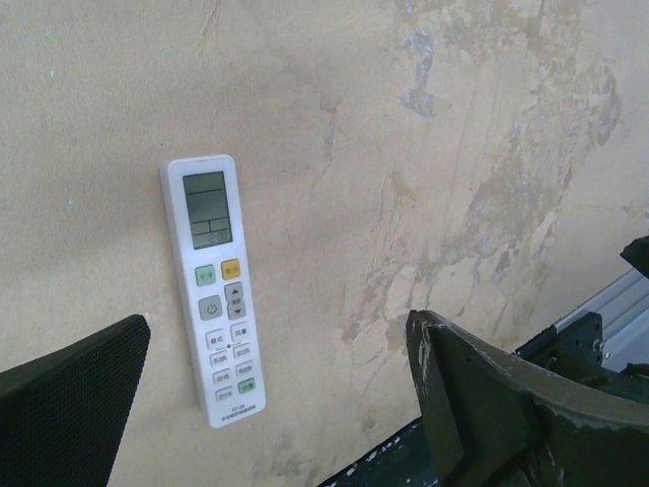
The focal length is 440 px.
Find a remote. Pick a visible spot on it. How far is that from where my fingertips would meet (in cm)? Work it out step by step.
Where the fingertips would meet: at (282, 319), depth ≈ 14.8 cm
Remote: at (199, 178), depth ≈ 21.7 cm
Ahead = object depth - fingertip depth = 21.7 - 14.8 = 6.9 cm
Right of the fingertips ≈ -4.5 cm
Down from the fingertips ≈ -5.9 cm
Total distance = √(ahead² + right² + down²) = √(6.9² + (-4.5)² + (-5.9)²) = 10.1 cm
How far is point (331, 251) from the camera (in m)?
0.29
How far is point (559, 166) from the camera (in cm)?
40.8
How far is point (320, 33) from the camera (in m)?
0.26
